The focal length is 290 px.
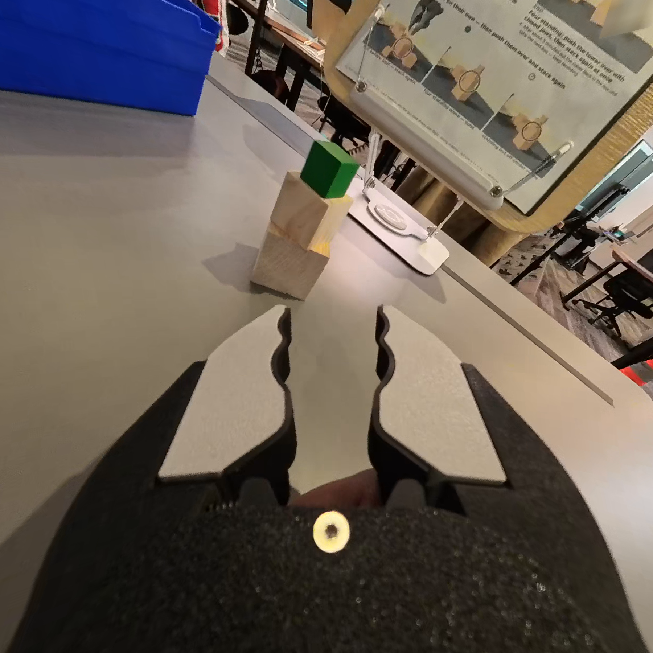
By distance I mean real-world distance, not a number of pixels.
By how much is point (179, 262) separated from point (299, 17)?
21.391 feet

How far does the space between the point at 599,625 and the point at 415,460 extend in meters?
0.034

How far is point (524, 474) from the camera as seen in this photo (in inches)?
2.38

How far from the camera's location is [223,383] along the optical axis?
0.084 m

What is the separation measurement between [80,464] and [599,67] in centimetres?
53.5

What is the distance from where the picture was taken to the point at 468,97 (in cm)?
32.4

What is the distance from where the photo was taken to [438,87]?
329 millimetres

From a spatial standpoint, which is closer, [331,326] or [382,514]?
[382,514]

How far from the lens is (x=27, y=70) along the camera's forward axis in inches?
10.30

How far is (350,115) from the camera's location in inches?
94.57

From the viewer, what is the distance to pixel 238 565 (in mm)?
45

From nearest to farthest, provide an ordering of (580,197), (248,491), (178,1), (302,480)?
(248,491), (302,480), (580,197), (178,1)

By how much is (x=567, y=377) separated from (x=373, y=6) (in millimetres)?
541

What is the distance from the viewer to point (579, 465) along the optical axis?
28.9cm

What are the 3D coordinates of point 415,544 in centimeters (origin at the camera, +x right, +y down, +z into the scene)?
(1.5, 3.6, 4.7)

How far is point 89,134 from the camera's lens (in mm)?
277

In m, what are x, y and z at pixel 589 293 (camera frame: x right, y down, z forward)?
(4.228, -0.513, 4.560)

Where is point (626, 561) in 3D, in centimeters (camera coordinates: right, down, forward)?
(25.0, 19.6, 23.2)

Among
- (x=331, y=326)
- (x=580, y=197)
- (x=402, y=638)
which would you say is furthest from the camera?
(x=580, y=197)

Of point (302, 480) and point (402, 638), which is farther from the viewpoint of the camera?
point (302, 480)

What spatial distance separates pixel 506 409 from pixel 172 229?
0.868ft

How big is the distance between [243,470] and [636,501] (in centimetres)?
43.9

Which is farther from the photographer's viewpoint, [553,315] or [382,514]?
[553,315]
